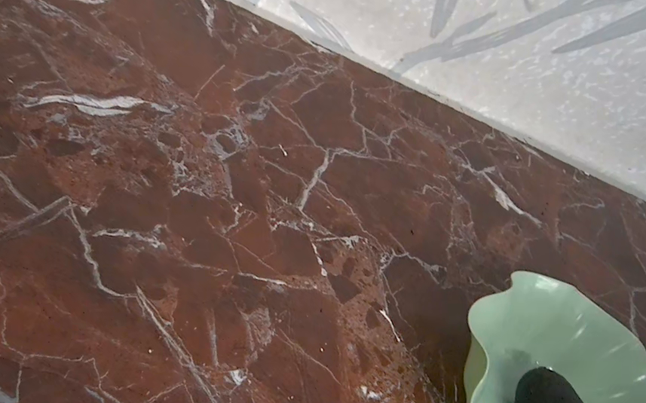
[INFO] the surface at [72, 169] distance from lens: 35 centimetres
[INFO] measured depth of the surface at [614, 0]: 62 centimetres
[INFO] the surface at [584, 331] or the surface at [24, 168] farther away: The surface at [584, 331]
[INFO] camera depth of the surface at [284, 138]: 49 centimetres
